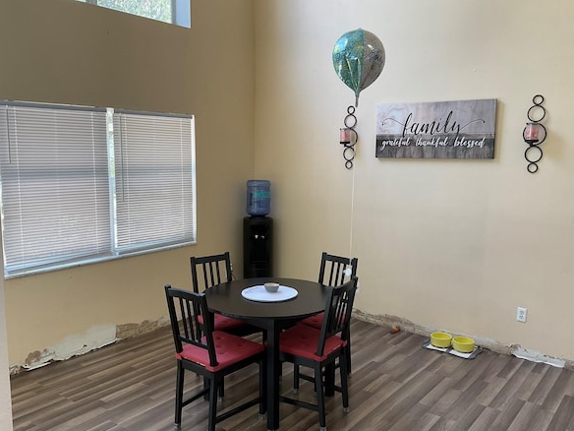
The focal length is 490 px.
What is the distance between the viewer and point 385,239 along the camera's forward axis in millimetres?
4679

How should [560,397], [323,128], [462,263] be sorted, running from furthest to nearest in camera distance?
1. [323,128]
2. [462,263]
3. [560,397]

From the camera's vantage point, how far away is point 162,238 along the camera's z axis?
4.65m

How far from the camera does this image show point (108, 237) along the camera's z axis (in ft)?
13.8

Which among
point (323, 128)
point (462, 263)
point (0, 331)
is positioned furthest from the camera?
point (323, 128)

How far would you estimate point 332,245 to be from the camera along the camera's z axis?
5.06m

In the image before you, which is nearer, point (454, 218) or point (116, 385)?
point (116, 385)

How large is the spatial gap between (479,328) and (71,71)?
3892 mm

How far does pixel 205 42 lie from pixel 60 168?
192cm

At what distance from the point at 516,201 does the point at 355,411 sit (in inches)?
82.7

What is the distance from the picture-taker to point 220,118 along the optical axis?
5.07 meters

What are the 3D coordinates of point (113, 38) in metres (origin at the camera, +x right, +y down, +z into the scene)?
(-1.40, -1.43, 4.04)

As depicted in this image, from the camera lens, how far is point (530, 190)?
385 centimetres

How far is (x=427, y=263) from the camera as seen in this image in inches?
175

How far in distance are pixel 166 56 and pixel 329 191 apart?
1999mm

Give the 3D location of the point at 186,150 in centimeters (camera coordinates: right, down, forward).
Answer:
(-97, -63, 479)

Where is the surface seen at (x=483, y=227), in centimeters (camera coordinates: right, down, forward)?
(164, 10, 410)

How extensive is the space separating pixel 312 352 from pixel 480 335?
1.97 metres

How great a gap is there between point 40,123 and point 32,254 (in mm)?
962

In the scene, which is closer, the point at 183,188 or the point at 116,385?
the point at 116,385

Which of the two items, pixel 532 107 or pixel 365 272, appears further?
pixel 365 272

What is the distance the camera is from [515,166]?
390 centimetres

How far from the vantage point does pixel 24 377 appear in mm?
3612
